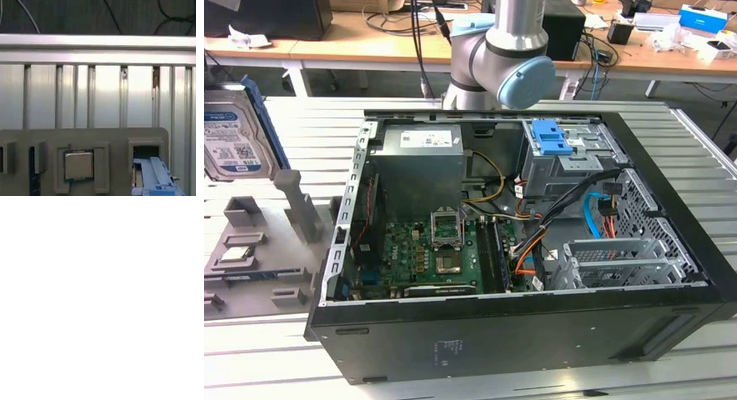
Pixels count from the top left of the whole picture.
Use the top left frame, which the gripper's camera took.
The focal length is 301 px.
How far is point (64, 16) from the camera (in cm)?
122.2
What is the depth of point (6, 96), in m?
0.371
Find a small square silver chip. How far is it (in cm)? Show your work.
Pixel: (80, 165)
Endpoints: (64, 165), (93, 165)
Span in the image = 93 - 64 = 29 px
Actual span ≈ 3.3 cm
Depth = focal length * actual span / span in the image = 301 * 3.3 / 29 = 34.3 cm
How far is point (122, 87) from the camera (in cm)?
37.5
